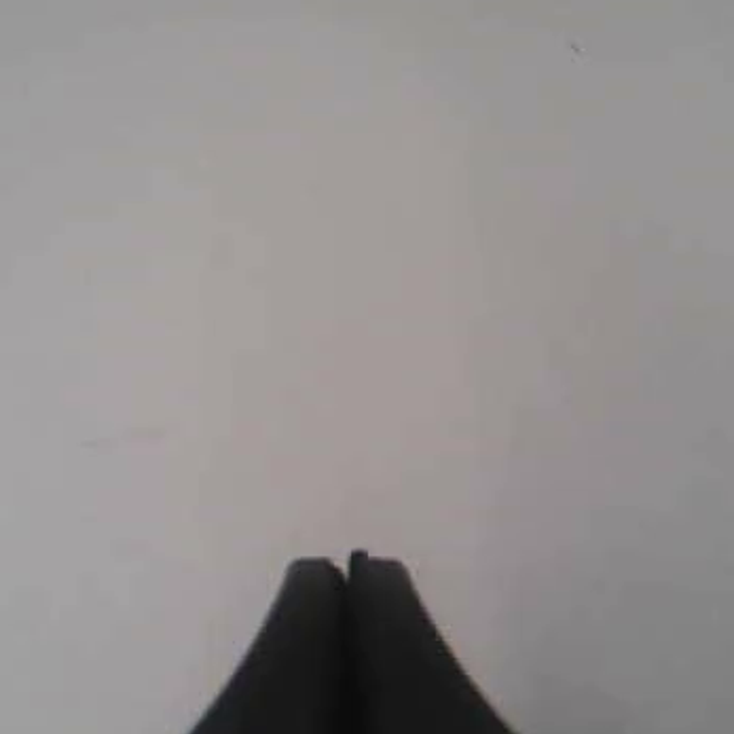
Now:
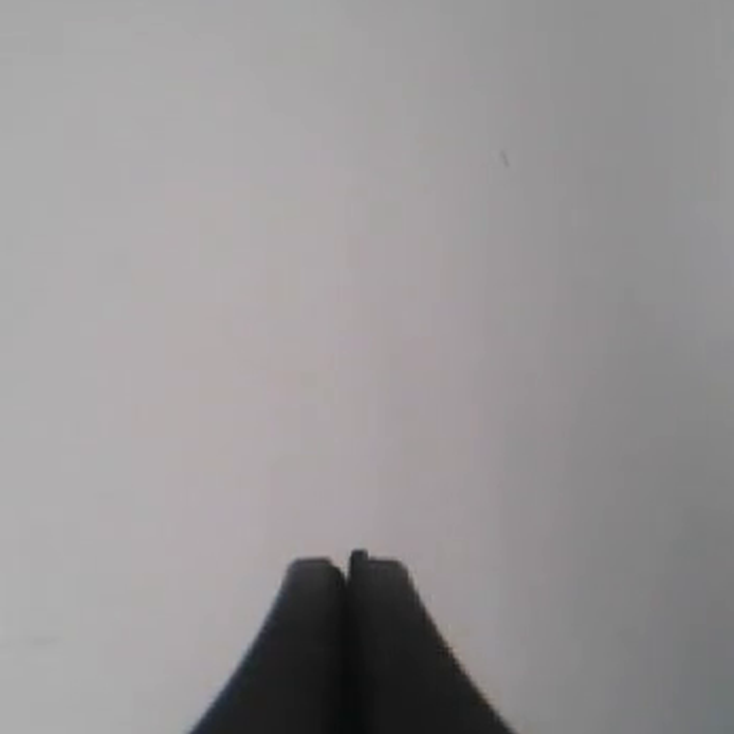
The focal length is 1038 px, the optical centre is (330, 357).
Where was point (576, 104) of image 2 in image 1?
[636, 11]
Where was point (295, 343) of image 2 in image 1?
[382, 196]
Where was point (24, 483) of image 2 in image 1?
[119, 316]
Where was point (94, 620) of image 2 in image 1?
[193, 415]
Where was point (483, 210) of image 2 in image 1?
[558, 88]
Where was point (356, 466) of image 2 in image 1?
[457, 279]
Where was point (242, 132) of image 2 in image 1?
[316, 62]
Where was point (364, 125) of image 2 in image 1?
[432, 46]
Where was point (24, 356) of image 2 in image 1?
[117, 227]
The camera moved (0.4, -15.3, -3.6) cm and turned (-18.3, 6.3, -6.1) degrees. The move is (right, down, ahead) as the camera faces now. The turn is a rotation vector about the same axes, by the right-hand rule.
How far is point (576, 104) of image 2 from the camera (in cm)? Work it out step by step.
Same point in image 1: (636, 11)
Lens distortion: small
Without the rotation = (636, 11) rotated by (18.3, -6.3, 6.1) degrees = (615, -361)
Shift in y = -361 − 104 = -465 px
Pixels from centre = -361 − 357 = -718 px
Depth = (focal length × move down − pixels from centre × move ahead) / shift = (1038 × (-15.3) − (-718) × (-3.6)) / (-465) = (-15881.4 − 2584.8) / (-465) = -18466.2 / (-465) = 39.7 cm
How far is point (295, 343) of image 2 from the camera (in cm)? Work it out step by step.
Same point in image 1: (382, 196)
Lens distortion: small
Without the rotation = (382, 196) rotated by (18.3, -6.3, 6.1) degrees = (304, -173)
Shift in y = -173 − 343 = -516 px
Pixels from centre = -173 − 357 = -530 px
Depth = (focal length × move down − pixels from centre × move ahead) / shift = (1038 × (-15.3) − (-530) × (-3.6)) / (-516) = (-15881.4 − 1908) / (-516) = -17789.4 / (-516) = 34.5 cm
